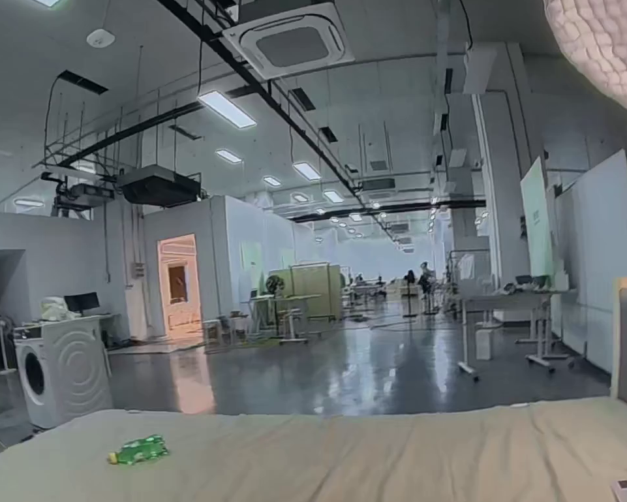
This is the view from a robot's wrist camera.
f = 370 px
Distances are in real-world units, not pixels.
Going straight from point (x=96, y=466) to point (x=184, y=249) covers 750 cm.
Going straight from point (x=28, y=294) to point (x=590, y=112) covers 1162 cm.
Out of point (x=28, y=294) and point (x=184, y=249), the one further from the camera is point (x=184, y=249).
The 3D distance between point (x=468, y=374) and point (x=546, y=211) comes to 195 cm.
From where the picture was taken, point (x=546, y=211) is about 345 cm away.
